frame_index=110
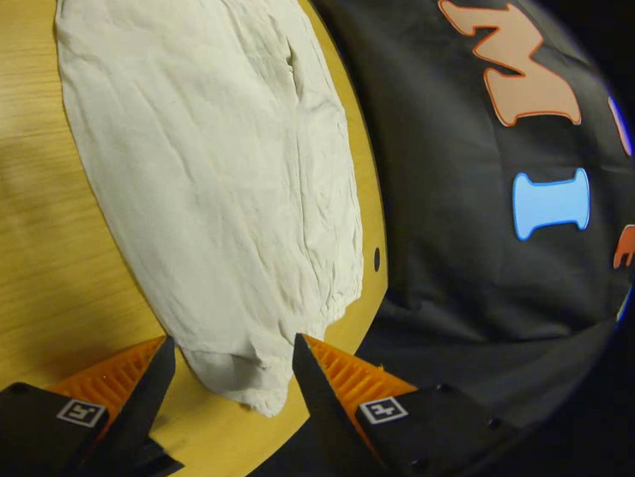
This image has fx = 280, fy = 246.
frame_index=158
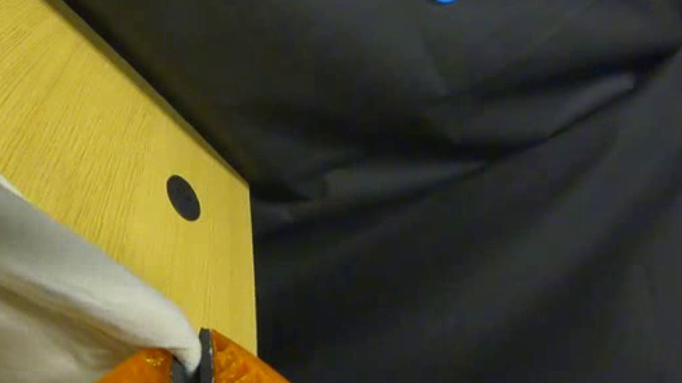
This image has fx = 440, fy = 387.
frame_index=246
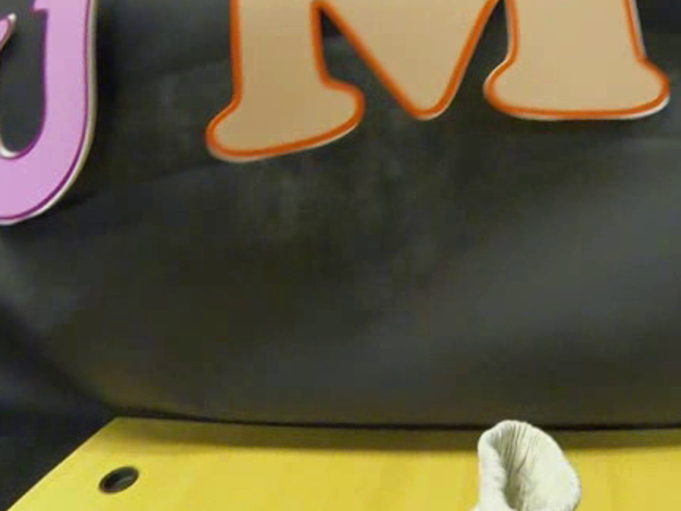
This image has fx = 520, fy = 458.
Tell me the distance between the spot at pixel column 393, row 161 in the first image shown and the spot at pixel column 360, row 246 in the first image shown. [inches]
Approximately 13.2 in

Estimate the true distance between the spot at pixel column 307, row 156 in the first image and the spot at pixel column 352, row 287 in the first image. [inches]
Approximately 8.2 in

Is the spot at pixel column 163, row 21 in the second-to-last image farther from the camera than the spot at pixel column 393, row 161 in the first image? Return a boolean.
False

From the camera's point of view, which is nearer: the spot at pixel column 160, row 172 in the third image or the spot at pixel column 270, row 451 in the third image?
The spot at pixel column 160, row 172 in the third image

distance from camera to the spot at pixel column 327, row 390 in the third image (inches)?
Approximately 24.7 in

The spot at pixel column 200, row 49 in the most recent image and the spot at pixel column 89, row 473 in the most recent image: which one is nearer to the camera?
The spot at pixel column 200, row 49 in the most recent image

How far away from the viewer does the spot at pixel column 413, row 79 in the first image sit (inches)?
Approximately 20.8 in

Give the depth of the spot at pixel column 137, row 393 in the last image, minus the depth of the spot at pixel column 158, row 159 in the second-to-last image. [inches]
11.0 in

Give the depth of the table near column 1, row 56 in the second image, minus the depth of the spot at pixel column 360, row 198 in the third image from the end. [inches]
-9.3 in

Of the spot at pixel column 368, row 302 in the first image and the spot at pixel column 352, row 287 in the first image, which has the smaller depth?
The spot at pixel column 352, row 287 in the first image

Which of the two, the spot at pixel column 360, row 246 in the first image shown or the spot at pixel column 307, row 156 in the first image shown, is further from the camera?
The spot at pixel column 360, row 246 in the first image shown

